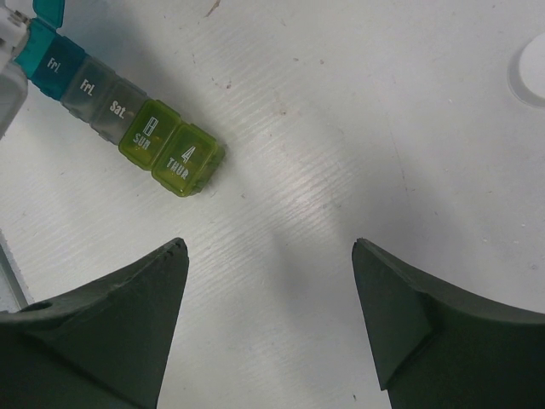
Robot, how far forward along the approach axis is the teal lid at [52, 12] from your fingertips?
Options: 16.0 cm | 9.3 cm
16.0 cm

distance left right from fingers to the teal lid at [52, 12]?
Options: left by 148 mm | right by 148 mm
left by 148 mm

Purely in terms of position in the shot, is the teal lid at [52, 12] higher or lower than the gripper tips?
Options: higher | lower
higher

